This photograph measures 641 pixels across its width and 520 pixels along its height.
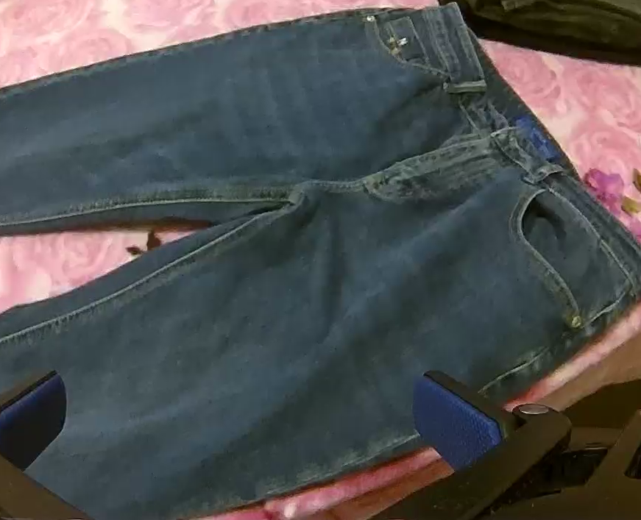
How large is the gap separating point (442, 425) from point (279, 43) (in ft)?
1.626

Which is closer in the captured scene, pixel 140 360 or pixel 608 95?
pixel 140 360

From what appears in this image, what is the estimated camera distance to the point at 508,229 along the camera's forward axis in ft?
1.393

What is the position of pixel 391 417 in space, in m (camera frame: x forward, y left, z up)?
(0.361, -0.050, -0.106)

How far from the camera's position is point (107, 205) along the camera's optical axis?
0.432 meters

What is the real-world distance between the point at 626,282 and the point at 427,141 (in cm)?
21.6

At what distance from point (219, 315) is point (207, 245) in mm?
57

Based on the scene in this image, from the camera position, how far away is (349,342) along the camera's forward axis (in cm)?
37.8

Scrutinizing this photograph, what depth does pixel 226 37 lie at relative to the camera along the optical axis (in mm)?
542

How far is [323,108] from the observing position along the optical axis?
488 mm

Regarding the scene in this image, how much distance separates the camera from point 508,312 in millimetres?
393

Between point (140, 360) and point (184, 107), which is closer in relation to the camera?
point (140, 360)

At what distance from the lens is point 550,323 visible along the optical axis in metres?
0.390

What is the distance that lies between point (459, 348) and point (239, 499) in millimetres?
183

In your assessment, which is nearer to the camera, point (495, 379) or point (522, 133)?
point (495, 379)

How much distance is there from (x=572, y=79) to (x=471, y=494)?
61.0cm

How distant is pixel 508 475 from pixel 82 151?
47.6cm

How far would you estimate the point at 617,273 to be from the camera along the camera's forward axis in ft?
1.339

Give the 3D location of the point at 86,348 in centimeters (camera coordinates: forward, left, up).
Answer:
(37.5, 17.0, -6.7)

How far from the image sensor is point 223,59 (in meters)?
0.520

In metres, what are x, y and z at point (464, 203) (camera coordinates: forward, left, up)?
(0.440, -0.120, 0.045)
